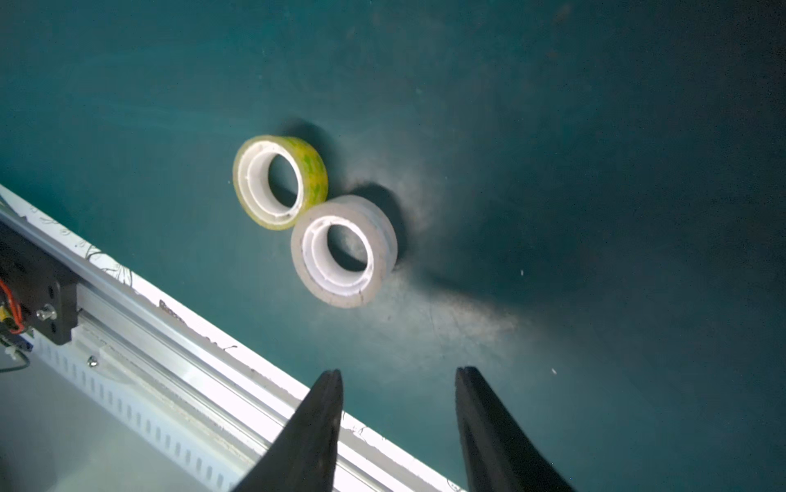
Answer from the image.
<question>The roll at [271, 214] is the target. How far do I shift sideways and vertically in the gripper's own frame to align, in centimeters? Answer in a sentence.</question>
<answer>Aligning the claw with the roll at [271, 214] in the gripper's own frame takes 5.9cm left and 3.8cm up.</answer>
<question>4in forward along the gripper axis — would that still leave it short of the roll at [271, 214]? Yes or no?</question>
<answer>No</answer>
